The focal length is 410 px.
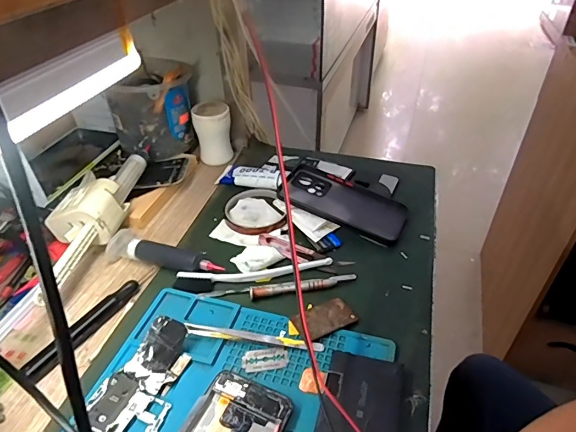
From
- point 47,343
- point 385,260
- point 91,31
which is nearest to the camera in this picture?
point 91,31

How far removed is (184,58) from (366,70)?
70.30 inches

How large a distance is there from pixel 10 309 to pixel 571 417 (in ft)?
1.739

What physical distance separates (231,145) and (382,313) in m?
0.368

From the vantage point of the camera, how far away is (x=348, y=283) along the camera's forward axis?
0.447 meters

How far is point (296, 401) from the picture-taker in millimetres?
349

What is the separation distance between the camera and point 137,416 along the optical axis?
344 millimetres

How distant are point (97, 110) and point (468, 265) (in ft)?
4.180

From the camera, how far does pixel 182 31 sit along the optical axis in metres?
0.609

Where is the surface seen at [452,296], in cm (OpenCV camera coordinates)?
(56.6, 27.6, 138.7)

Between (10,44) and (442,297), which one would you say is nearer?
(10,44)

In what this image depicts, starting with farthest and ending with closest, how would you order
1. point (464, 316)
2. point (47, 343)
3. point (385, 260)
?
point (464, 316) > point (385, 260) > point (47, 343)

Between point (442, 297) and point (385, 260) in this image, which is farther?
point (442, 297)

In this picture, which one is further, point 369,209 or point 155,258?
point 369,209

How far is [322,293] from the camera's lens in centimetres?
43.7

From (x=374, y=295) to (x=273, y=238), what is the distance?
0.137 meters

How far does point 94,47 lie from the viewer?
0.333 metres

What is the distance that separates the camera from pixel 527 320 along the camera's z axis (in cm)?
99.7

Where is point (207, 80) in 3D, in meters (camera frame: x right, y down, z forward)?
(-0.122, -0.207, 0.640)

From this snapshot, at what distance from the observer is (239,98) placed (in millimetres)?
571

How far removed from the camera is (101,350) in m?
0.400

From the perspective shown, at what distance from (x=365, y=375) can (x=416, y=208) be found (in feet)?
0.830

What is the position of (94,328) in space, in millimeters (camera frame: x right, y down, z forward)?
(-188, 110, 417)
